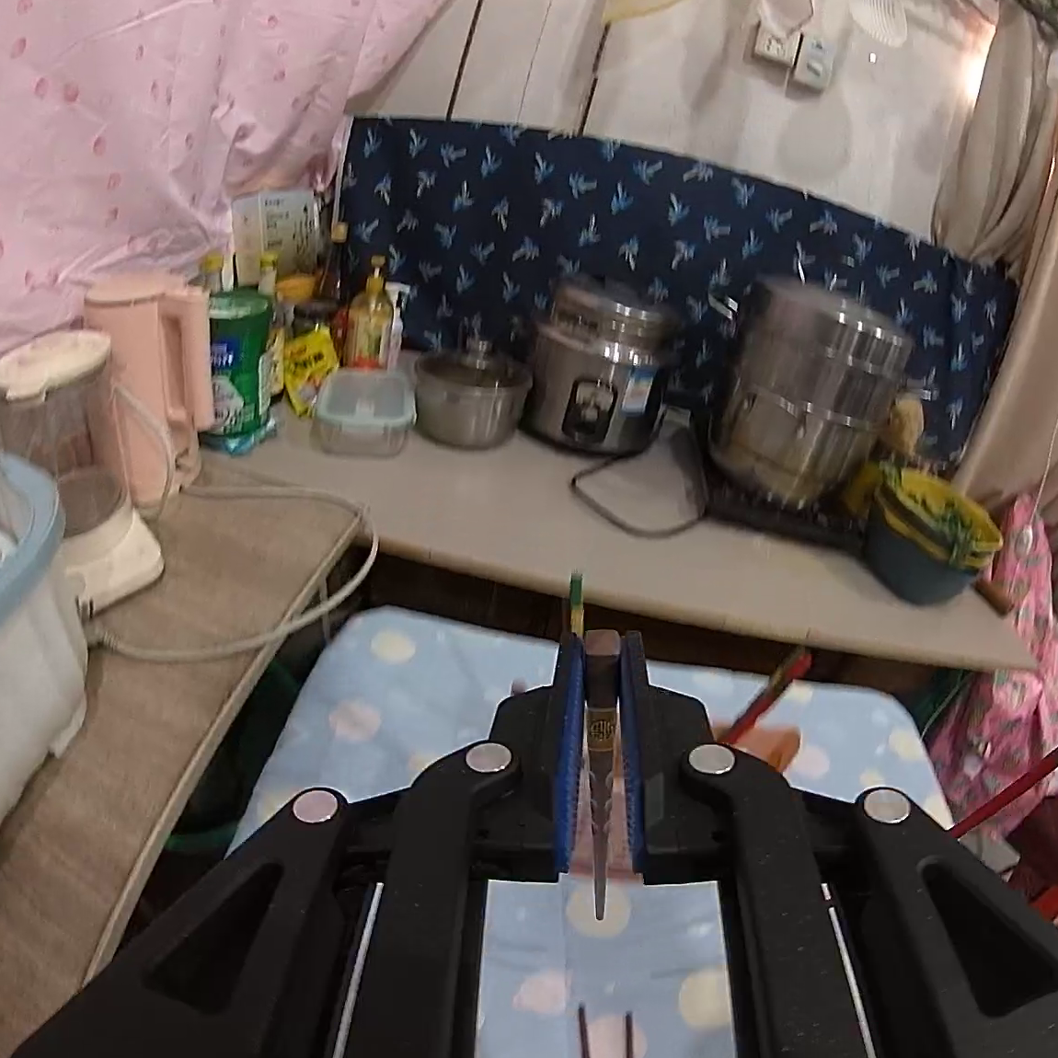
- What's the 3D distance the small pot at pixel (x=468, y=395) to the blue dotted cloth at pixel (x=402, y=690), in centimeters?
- 46 centimeters
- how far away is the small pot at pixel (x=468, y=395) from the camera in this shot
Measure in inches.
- 32 inches
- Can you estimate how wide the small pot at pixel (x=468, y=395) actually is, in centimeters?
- 17 centimeters
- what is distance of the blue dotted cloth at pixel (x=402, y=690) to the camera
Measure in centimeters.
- 50 centimeters
